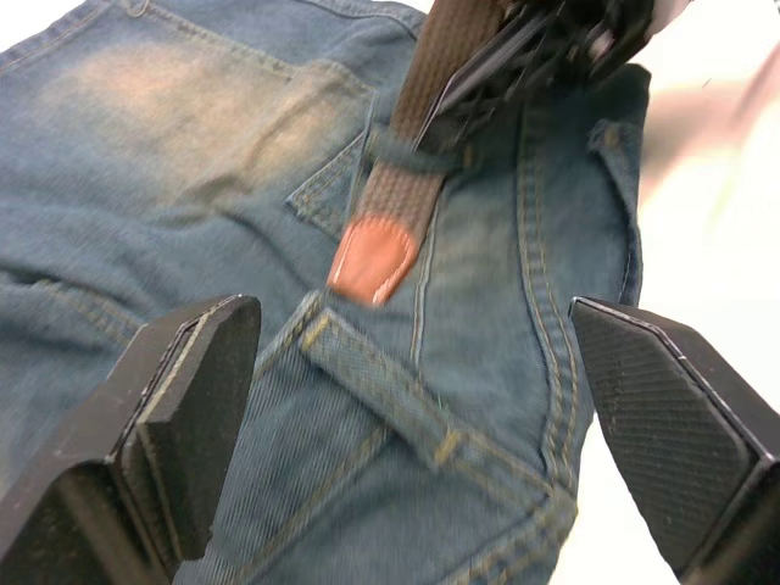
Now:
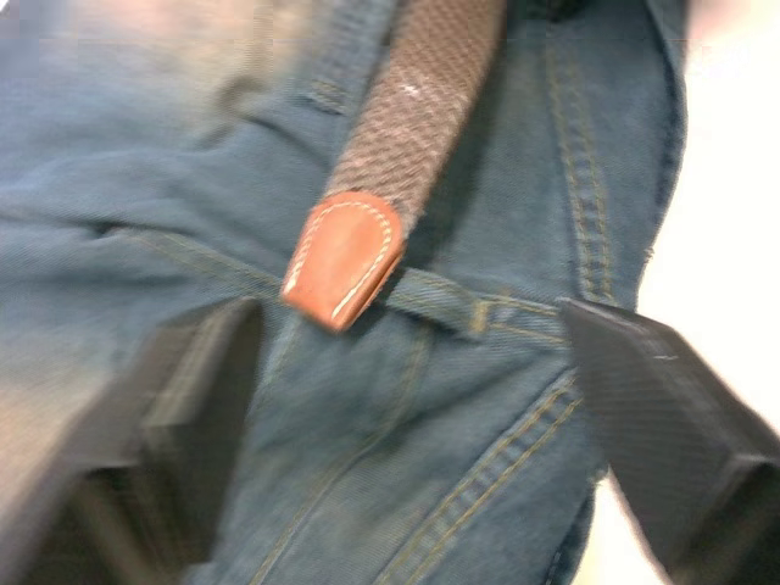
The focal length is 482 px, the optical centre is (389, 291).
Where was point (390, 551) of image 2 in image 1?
out of view
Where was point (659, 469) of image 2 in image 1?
on the gripper
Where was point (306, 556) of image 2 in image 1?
out of view
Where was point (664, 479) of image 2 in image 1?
on the gripper
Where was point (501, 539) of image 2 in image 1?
out of view
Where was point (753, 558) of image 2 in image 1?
on the gripper
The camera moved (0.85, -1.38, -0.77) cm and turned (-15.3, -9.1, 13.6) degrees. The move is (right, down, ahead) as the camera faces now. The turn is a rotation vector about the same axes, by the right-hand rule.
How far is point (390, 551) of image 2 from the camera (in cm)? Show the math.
Same point in image 1: out of view, so can't triangulate
Depth ≈ 13.8 cm
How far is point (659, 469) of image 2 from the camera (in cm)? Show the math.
Same point in image 1: it moves with the camera, so can't triangulate
Depth ≈ 6.8 cm
